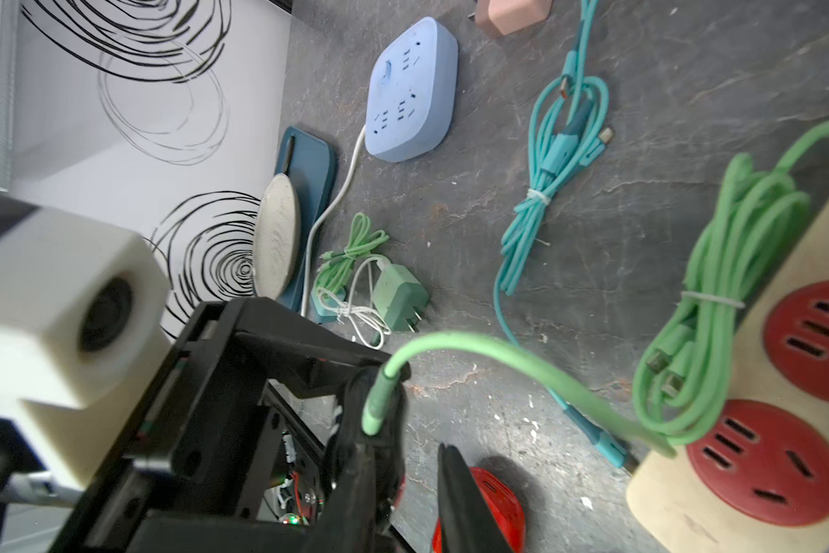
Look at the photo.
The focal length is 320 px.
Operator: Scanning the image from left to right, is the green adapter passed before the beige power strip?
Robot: Yes.
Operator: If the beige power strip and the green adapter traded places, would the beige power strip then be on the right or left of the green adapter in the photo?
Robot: Left.
